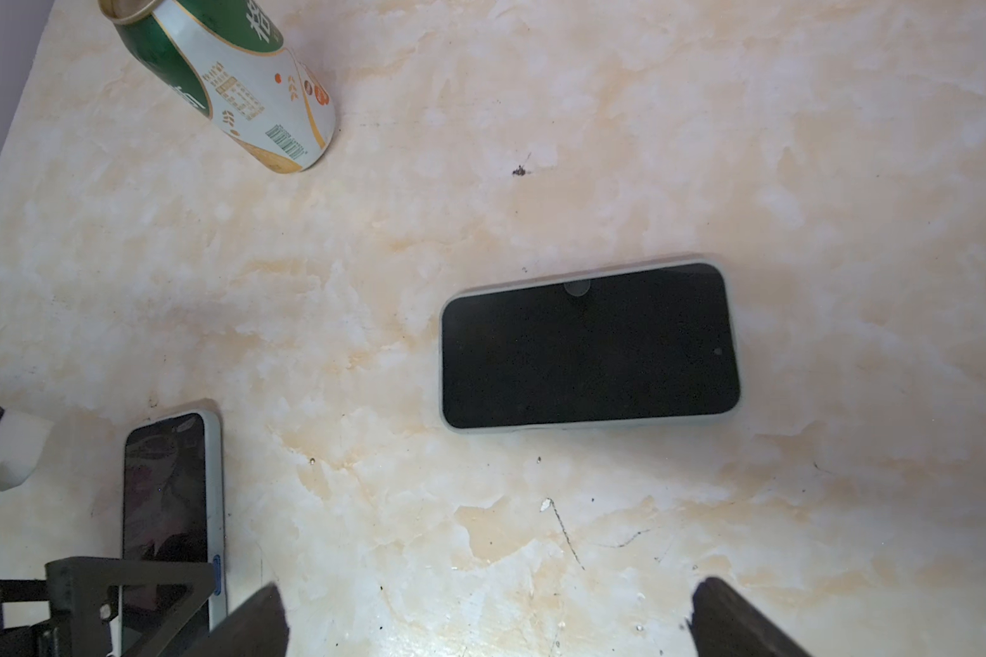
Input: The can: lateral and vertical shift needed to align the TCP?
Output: Approximately 14.5 cm left and 12.7 cm up.
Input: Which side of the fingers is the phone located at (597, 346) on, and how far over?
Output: Approximately 5.2 cm right.
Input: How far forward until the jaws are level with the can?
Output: 19.5 cm forward.
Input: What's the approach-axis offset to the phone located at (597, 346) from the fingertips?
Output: 13.7 cm more.
